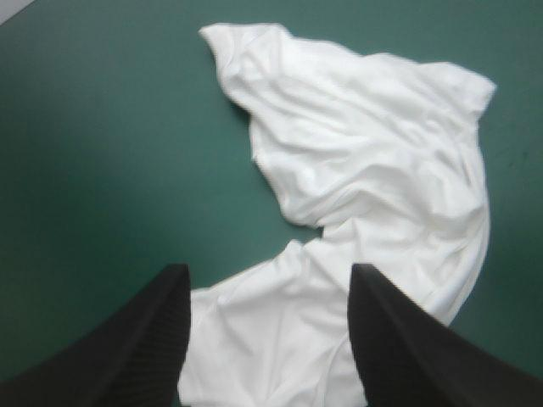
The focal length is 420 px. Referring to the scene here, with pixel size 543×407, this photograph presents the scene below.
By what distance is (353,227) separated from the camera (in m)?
0.410

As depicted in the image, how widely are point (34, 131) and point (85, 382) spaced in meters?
0.497

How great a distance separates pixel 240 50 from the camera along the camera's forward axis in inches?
18.64

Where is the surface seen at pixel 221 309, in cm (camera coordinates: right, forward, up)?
(-4.5, 39.8, -12.0)

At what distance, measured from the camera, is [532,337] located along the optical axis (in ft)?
1.207

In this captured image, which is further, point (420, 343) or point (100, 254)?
point (100, 254)

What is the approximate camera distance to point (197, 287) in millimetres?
410

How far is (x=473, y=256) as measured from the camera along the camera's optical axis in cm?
38.7

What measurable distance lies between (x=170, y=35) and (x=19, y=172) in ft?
0.772

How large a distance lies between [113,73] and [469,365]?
0.513 meters

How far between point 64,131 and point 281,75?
0.841 feet

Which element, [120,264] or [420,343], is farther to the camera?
[120,264]

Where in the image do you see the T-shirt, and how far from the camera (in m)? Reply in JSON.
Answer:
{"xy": [373, 195], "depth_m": 0.411}

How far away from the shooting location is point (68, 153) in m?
0.475

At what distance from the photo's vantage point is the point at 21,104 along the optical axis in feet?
1.651

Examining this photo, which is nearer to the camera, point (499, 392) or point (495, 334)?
point (499, 392)

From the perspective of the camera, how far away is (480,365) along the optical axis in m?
0.070

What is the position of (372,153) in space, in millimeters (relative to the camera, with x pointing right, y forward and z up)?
(105, 424, 30)
